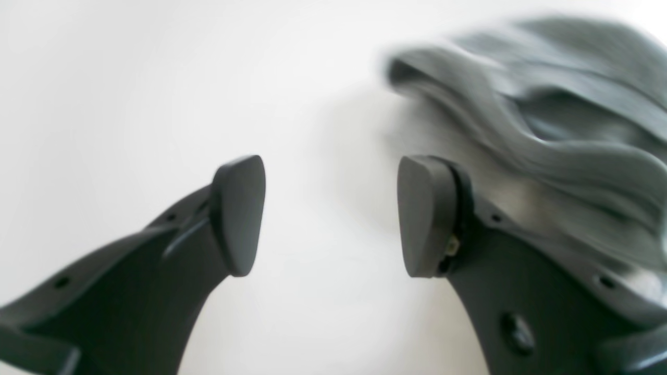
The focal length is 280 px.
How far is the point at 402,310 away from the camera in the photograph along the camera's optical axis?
187 mm

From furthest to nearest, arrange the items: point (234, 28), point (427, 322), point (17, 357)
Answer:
point (234, 28)
point (427, 322)
point (17, 357)

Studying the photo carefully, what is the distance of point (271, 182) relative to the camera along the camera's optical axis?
0.207 m

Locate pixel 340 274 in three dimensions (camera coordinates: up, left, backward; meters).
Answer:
(-0.057, -0.001, -0.192)

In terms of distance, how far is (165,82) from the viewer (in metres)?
0.223

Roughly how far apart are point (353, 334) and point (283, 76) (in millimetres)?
198

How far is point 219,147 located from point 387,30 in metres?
0.171

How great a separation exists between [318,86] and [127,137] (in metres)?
0.150

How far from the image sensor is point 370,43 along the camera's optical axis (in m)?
0.239

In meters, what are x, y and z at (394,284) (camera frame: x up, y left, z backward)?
(-0.064, -0.037, -0.191)

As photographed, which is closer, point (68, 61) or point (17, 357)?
point (17, 357)

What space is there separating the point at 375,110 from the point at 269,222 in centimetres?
11.8

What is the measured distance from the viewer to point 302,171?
20.9 centimetres

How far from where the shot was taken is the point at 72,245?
19.2 centimetres

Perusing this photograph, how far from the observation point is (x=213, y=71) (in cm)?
22.8

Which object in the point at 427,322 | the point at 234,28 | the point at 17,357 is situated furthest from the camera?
the point at 234,28

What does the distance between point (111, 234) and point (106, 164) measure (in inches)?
2.05

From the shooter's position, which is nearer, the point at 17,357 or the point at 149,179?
the point at 17,357

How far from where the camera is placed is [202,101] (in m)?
0.221

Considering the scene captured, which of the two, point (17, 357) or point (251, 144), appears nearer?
point (17, 357)

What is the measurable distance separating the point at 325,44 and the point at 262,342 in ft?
0.757

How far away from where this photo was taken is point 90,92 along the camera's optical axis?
218 millimetres

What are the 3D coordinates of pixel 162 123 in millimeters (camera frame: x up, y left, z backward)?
(51, 134, -215)
